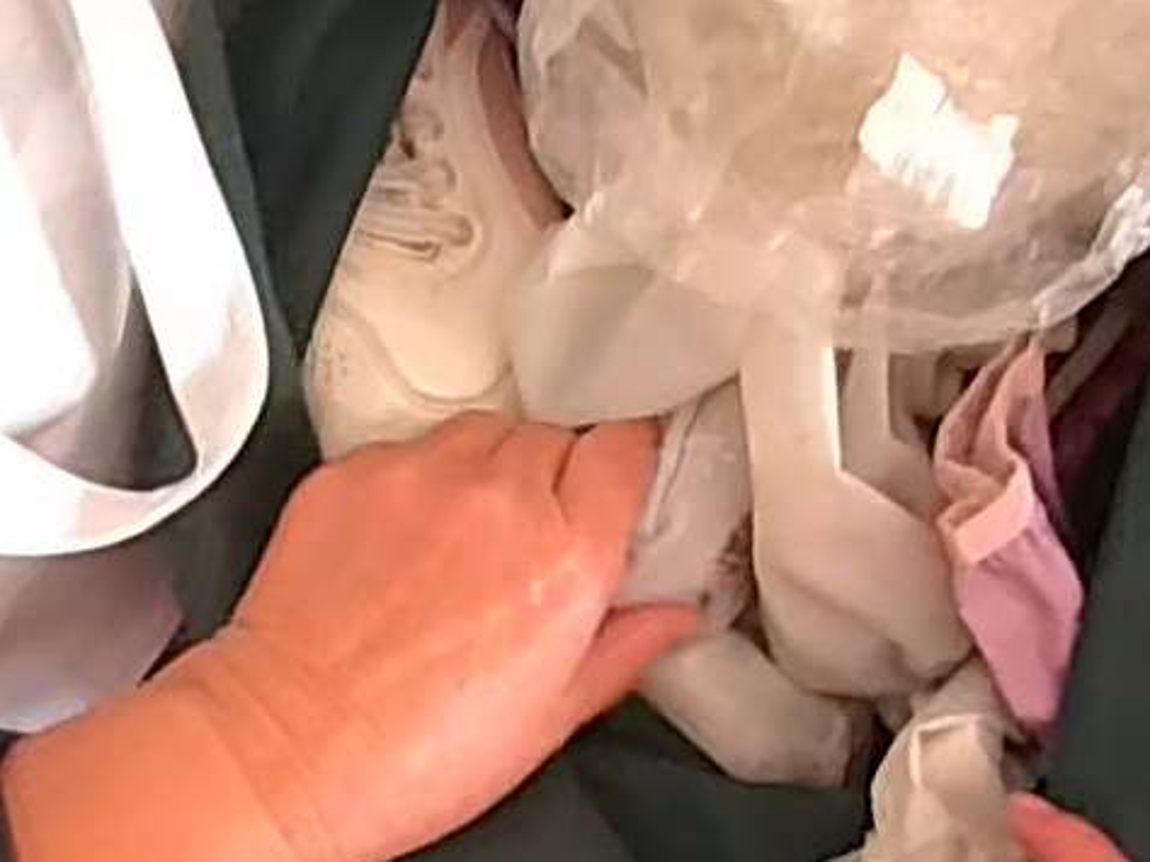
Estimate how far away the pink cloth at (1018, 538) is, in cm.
35.3
